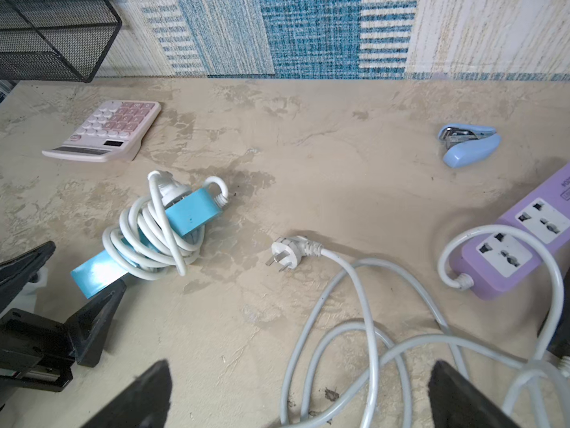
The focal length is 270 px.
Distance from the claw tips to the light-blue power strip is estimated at 23.4 cm.
